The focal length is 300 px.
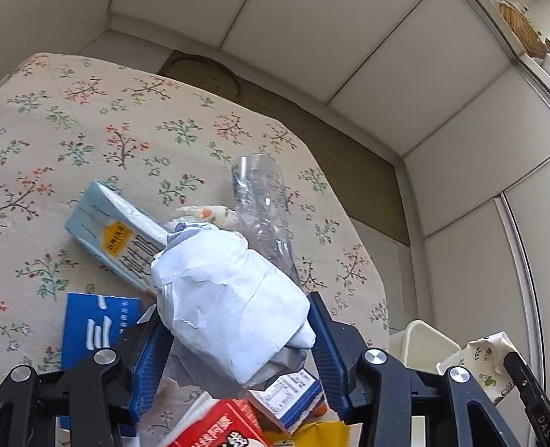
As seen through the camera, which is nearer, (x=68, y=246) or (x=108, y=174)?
(x=68, y=246)

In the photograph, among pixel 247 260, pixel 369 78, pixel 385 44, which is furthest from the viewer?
pixel 369 78

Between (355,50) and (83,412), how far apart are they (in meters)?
0.977

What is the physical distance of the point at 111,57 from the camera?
0.692 metres

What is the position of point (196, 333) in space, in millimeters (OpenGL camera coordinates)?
(-23, -32, -81)

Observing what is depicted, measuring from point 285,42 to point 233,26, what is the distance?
6.37 inches

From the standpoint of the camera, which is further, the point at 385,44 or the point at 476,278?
the point at 385,44

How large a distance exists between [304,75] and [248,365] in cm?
95.9

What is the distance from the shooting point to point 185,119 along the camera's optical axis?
0.342 meters

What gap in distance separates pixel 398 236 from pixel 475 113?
0.538m

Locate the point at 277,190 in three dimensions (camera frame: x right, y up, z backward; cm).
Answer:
(0.3, 3.6, -32.2)

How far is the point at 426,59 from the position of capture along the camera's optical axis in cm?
76.0

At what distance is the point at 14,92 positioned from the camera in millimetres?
231

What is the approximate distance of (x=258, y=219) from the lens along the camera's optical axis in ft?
0.956

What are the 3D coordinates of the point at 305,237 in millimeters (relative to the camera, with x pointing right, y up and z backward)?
(39, -17, -372)

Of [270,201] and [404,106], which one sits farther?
[404,106]

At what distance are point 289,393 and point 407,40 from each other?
947 mm

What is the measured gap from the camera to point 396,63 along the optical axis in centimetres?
79.6

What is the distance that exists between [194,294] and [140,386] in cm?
3.3

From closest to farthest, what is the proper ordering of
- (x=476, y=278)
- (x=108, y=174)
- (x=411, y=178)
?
(x=108, y=174) < (x=476, y=278) < (x=411, y=178)

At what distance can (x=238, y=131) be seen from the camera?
1.270 ft

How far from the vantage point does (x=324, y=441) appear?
0.232m

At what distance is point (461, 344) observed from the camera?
0.643m
